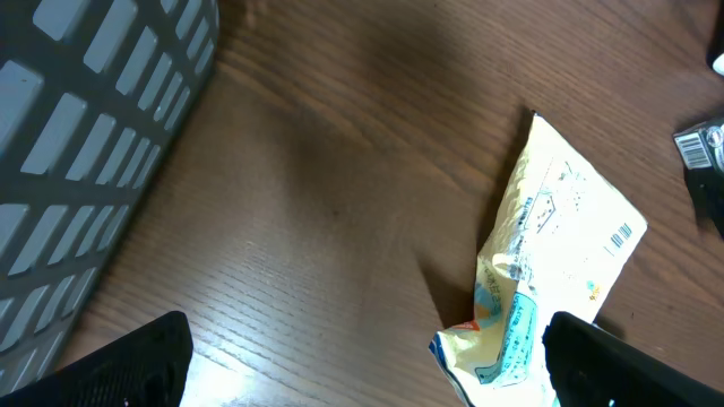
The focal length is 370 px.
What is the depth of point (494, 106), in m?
0.294
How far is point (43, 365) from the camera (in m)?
0.193
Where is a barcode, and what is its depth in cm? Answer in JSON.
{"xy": [690, 145], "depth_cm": 31.3}
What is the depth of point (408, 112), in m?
0.280
